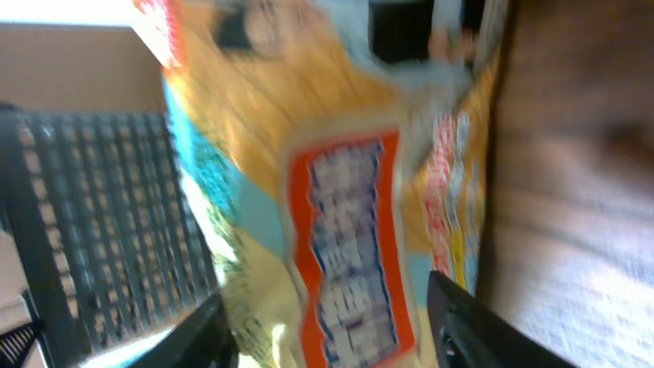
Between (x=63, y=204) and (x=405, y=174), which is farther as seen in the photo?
(x=63, y=204)

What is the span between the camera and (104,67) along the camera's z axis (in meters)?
0.722

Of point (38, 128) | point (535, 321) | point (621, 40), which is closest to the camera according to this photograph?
point (621, 40)

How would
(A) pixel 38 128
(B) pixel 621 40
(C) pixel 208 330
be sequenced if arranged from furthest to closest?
(A) pixel 38 128 > (B) pixel 621 40 > (C) pixel 208 330

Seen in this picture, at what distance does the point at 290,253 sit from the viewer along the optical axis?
0.286 ft

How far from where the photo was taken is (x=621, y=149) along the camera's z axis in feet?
0.318

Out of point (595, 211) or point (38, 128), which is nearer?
point (595, 211)

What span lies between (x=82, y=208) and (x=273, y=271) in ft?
1.698

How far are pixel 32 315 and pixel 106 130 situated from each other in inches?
10.53

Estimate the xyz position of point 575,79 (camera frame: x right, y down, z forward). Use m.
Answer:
(0.079, -0.032, 0.103)

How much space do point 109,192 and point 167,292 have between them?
0.627 feet

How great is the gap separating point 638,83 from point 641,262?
0.172 feet

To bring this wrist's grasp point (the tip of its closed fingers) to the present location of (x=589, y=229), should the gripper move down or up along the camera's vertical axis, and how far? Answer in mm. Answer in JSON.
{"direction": "up", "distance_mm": 19}

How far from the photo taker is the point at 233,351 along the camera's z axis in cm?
8.6

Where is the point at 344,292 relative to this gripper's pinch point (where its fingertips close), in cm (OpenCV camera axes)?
(0.6, -0.2, 0.2)

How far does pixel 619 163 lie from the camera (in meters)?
0.098

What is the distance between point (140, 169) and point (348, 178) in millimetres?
517

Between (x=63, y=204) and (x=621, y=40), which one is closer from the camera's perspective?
(x=621, y=40)

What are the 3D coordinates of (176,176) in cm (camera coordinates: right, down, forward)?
(-24.6, -1.0, 55.0)

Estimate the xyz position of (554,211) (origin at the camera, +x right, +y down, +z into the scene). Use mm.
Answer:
(81, 10, 116)

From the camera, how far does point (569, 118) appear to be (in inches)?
4.19

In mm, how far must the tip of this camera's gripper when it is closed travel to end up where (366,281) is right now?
15

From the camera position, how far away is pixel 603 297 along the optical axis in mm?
108

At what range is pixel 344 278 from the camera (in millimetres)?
96

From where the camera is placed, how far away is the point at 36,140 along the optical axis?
0.441m

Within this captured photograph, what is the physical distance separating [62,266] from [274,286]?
530 millimetres

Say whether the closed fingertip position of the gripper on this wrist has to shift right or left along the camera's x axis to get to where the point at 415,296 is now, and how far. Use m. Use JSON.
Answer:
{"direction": "right", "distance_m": 0.031}
